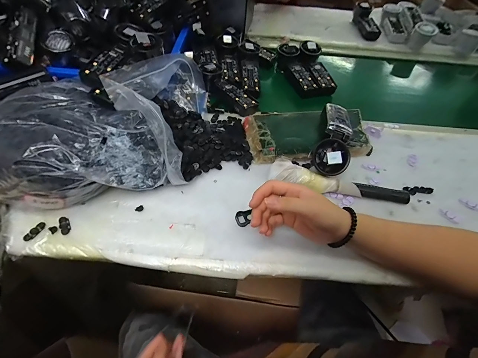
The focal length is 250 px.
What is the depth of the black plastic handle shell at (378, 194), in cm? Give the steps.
Edges: (359, 189), (410, 198)
Actual size ≈ 8.3 cm
Apparent size = √((410 − 359)² + (198 − 189)²) = 52 px
Depth = focal length × actual size / apparent size = 250 × 8.3 / 52 = 39.9 cm
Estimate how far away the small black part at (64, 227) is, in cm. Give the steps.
Edges: (62, 216), (66, 234)
Actual size ≈ 2.6 cm
Apparent size = √((66 − 62)² + (234 − 216)²) = 18 px
Depth = focal length × actual size / apparent size = 250 × 2.6 / 18 = 36.1 cm
